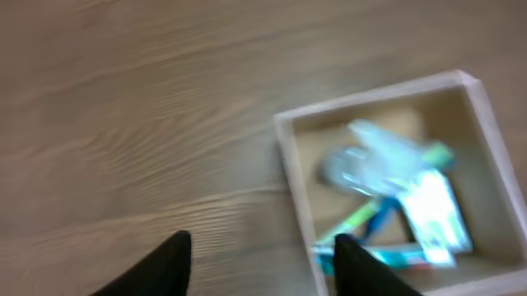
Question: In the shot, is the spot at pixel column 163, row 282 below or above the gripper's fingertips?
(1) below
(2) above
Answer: 1

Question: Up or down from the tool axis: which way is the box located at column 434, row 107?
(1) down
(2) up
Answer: 1

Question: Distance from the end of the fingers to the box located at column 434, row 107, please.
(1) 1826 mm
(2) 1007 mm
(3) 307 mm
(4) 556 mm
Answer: 3

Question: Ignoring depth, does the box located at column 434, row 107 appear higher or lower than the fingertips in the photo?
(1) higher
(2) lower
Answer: 1

